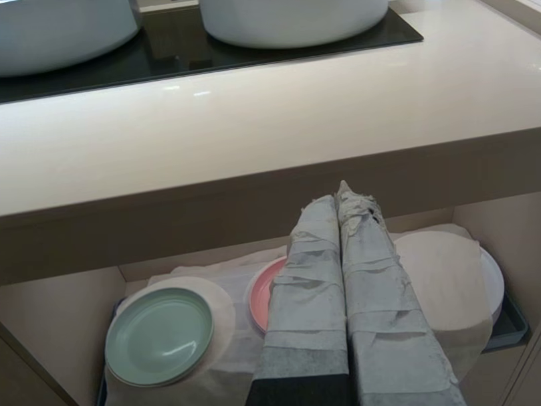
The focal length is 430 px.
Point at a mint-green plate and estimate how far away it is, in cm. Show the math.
Position in the image: (162, 329)
Endpoints: (108, 366), (210, 310)
Span in pixels = sqrt((210 - 108)^2 + (366 - 310)^2) = 116 px
Physical span ≈ 18.9 cm
Depth = focal length * physical span / span in pixels = 430 * 18.9 / 116 = 70.1 cm
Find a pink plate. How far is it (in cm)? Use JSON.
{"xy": [257, 290], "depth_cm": 80.4}
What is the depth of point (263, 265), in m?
0.883
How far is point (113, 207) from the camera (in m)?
0.412
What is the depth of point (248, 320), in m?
0.771
